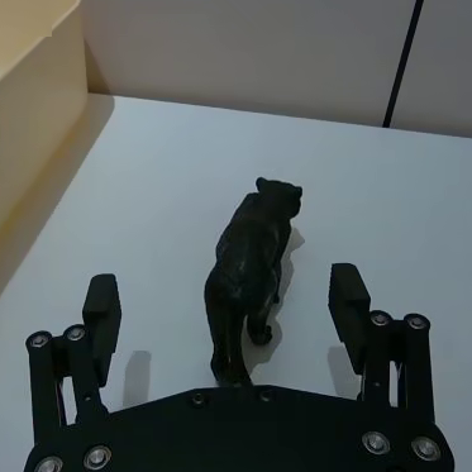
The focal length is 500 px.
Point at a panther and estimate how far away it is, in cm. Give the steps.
Pixel: (246, 256)
Opposite edges: (209, 274), (279, 290)
Size in the image = sqrt((279 - 209)**2 + (290 - 274)**2) = 72 px
Actual size ~ 2.8 cm
Depth = focal length * actual size / size in the image = 500 * 2.8 / 72 = 19.4 cm
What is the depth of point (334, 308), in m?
0.170
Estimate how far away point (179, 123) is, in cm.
33.4
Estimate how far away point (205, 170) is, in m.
0.298
